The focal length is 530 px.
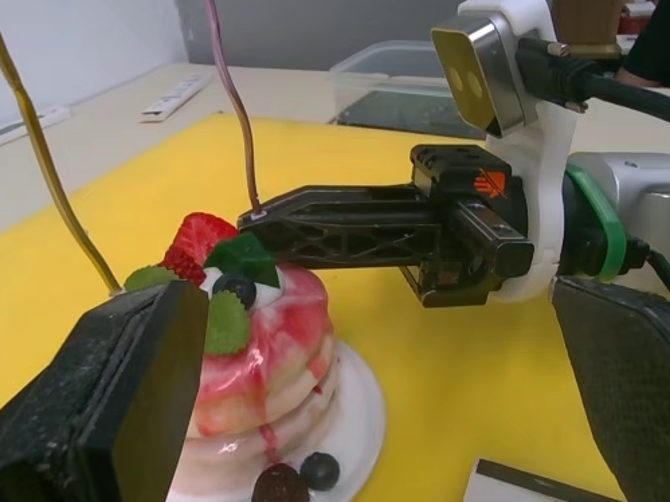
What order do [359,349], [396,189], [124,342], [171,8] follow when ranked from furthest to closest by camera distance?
[171,8] → [359,349] → [396,189] → [124,342]

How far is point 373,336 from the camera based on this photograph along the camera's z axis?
0.275 metres

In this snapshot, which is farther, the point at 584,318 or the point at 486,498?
the point at 486,498

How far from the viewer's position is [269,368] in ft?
0.580

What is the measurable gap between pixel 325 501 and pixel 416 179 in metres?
0.128

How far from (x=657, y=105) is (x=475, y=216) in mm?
64

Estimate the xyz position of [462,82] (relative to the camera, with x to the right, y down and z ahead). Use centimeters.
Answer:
(4.4, -5.9, 18.5)

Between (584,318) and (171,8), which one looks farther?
(171,8)

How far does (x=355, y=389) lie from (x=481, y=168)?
106mm

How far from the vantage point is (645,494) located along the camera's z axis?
0.240 ft

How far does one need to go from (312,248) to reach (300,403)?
0.058 metres

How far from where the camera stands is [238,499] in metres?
0.188

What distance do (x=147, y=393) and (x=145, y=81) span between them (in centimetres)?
86.0

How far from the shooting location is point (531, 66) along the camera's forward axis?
0.160 meters

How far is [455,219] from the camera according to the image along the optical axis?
0.188m

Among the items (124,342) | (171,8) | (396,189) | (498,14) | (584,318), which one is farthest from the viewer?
(171,8)

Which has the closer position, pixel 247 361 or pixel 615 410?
pixel 615 410

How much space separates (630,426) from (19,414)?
81 mm

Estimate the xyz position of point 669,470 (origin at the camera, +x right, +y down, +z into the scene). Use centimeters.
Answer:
(4.3, 2.8, 6.8)

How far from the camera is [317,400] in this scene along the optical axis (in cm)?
20.1

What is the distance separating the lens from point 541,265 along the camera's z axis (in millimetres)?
201

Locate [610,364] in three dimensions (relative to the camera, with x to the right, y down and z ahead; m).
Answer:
(0.043, 0.018, 0.082)

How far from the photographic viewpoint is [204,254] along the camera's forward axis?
18.8cm
